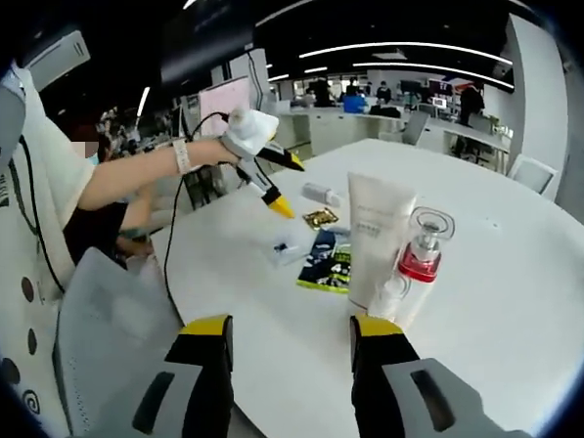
- Work out how far the surface at <202, 317> is from the camera's viewpoint. I need it in millimetres.
- About 270mm.
- Work out how far the surface at <230, 160> is from the camera's viewpoint. I need it in millimetres.
- About 325mm.
- Work out how far the surface at <257, 267> is from the camera's viewpoint. I need it in millimetres.
- About 351mm.
- Work out how far the surface at <156, 355> is from the camera's viewpoint. I need it in millimetres.
- About 208mm.
- Work out how far the surface at <381, 77> is from the camera's viewpoint. I need it in millimetres.
- About 3858mm.
- Work out how far the surface at <331, 323> is from the camera's viewpoint. I need it in millimetres.
- About 244mm.
- Straight-line distance, the surface at <156, 355> to the surface at <206, 287>? I need it in millimetres.
- About 152mm.
- the camera and the surface at <206, 287> more than 100mm apart? Yes or no?
- Yes.
